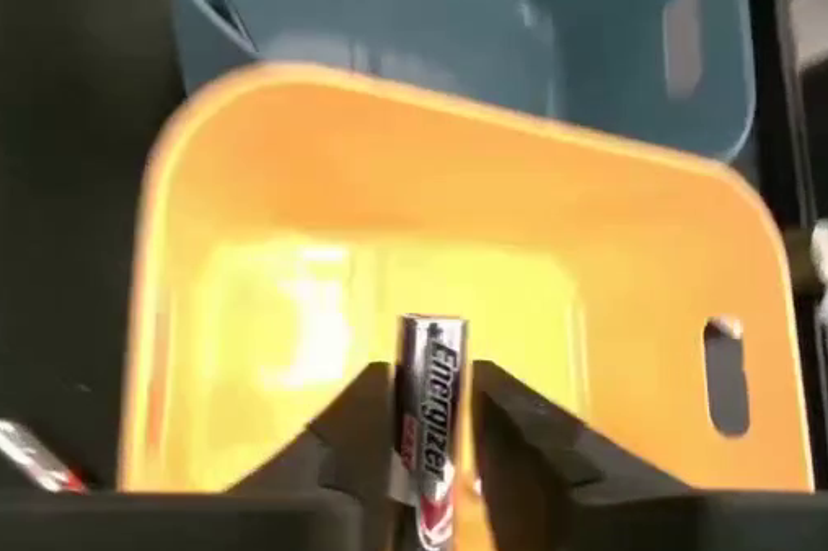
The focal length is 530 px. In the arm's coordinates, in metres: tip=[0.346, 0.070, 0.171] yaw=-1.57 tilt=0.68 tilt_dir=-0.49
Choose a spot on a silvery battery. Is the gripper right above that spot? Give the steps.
Silvery battery: pixel (429, 427)
Going straight down, the gripper lands at: (423, 386)
Offset right in the picture ~ -0.006 m
Offset up in the picture ~ -0.008 m
Picture right, in the arm's axes = (cos(yaw), sin(yaw)) = (cos(-1.57), sin(-1.57)) = (0.001, -1.000)
Picture up, in the arm's axes = (-sin(yaw), cos(yaw)) = (1.000, 0.001)
Move = offset right * picture right + offset up * picture up = -0.006 * (0.001, -1.000) + (-0.008) * (1.000, 0.001) = (-0.008, 0.006) m
Target = tip + move = (0.346, 0.070) + (-0.008, 0.006) = (0.338, 0.076) m
Distance to move = sqrt((-0.008)**2 + 0.006**2) = 0.010 m
Lined up (within 0.02 m)? 0.010 < 0.02, so yes
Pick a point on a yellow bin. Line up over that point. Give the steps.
Yellow bin: pixel (222, 294)
Going straight down, the gripper lands at: (423, 386)
Offset right in the picture ~ -0.030 m
Offset up in the picture ~ 0.048 m
Picture right, in the arm's axes = (cos(yaw), sin(yaw)) = (cos(-1.57), sin(-1.57)) = (0.001, -1.000)
Picture up, in the arm's axes = (-sin(yaw), cos(yaw)) = (1.000, 0.001)
Move = offset right * picture right + offset up * picture up = -0.030 * (0.001, -1.000) + 0.048 * (1.000, 0.001) = (0.048, 0.030) m
Target = tip + move = (0.346, 0.070) + (0.048, 0.030) = (0.394, 0.100) m
Distance to move = sqrt(0.048**2 + 0.030**2) = 0.057 m
Lined up before the move (within 0.02 m)? 0.057 >= 0.02, so no
